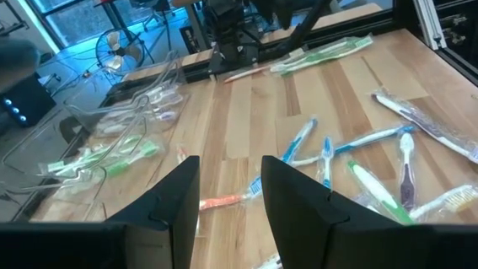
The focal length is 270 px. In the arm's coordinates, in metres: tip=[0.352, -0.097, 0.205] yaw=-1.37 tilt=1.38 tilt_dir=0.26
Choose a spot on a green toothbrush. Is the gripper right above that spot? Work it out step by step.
Green toothbrush: at (370, 183)
Spot straight below the gripper: below the picture
Offset right in the picture ~ 0.106 m
Offset up in the picture ~ 0.124 m
Picture right, in the arm's axes = (cos(yaw), sin(yaw)) = (cos(-1.37), sin(-1.37)) = (0.199, -0.980)
Picture up, in the arm's axes = (-sin(yaw), cos(yaw)) = (0.980, 0.199)
Move = offset right * picture right + offset up * picture up = 0.106 * (0.199, -0.980) + 0.124 * (0.980, 0.199) = (0.143, -0.079) m
New position = tip + move = (0.352, -0.097) + (0.143, -0.079) = (0.495, -0.176) m
Length of the move = sqrt(0.143**2 + (-0.079)**2) = 0.163 m
Lined up (within 0.02 m)? 0.163 >= 0.02, so no
